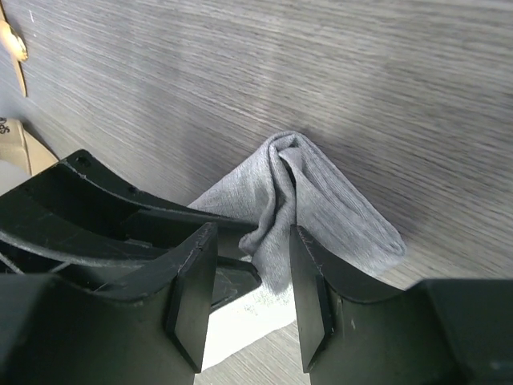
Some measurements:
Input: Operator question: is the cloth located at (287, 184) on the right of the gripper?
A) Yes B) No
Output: A)
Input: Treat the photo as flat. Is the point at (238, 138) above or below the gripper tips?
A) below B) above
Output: B)
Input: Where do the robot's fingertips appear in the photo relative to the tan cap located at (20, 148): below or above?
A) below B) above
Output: A)
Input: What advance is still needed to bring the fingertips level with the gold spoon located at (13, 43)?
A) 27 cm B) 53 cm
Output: A)
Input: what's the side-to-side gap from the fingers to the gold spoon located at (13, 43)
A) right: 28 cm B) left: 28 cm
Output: B)
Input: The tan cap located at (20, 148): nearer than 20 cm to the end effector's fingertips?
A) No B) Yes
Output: A)
